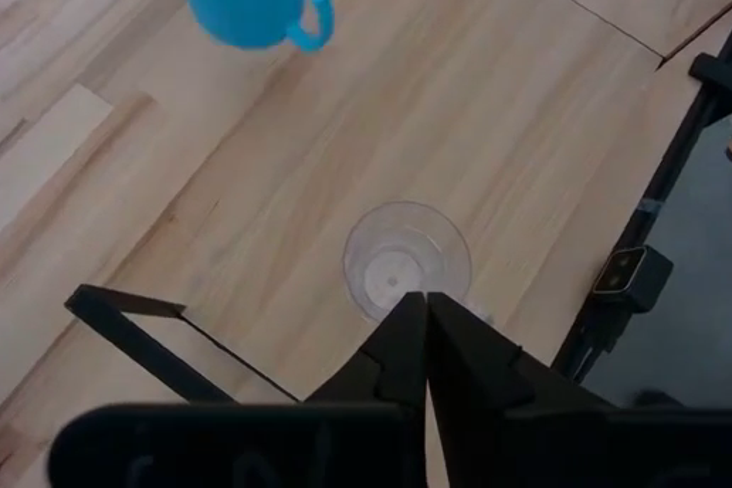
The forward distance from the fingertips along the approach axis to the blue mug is two hundred sixty-three millimetres.
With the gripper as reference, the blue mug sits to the left.
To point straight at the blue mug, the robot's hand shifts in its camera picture up.
